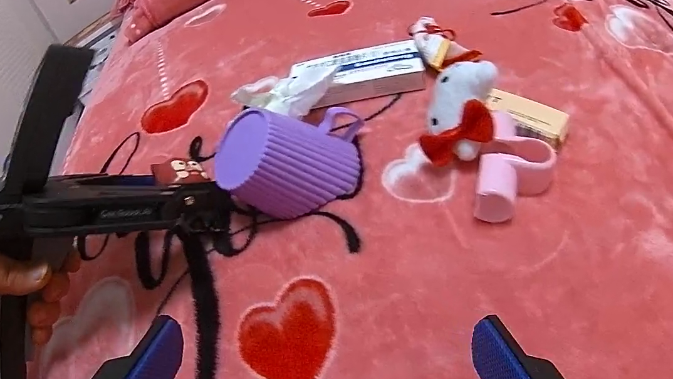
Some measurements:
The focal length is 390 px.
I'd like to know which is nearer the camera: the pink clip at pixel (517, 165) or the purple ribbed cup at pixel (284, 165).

the pink clip

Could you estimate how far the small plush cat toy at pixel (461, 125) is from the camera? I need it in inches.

8.0 inches

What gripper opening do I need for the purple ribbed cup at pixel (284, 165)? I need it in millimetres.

61 millimetres

